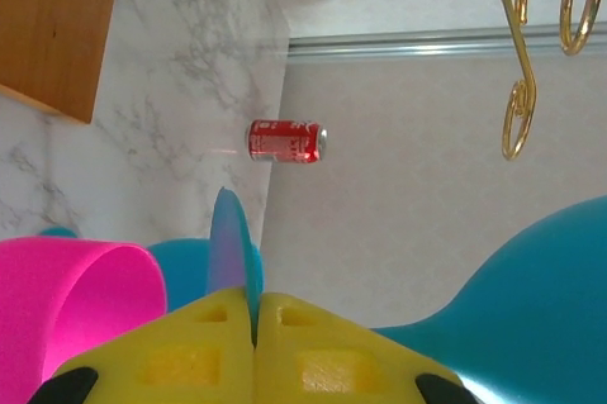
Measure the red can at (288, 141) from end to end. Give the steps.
Actual size ≈ 12.0 cm
Edges: (247, 141), (326, 141)
Apparent size = 326 − 247 = 79 px
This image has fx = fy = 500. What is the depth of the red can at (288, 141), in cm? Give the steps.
Depth = focal length × actual size ÷ apparent size = 500 × 12.0 ÷ 79 = 75.9 cm
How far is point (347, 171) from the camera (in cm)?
90.5
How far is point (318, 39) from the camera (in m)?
0.985
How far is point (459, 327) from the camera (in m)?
0.123
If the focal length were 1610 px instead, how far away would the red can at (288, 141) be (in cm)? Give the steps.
Depth = focal length × actual size ÷ apparent size = 1610 × 12.0 ÷ 79 = 244.6 cm
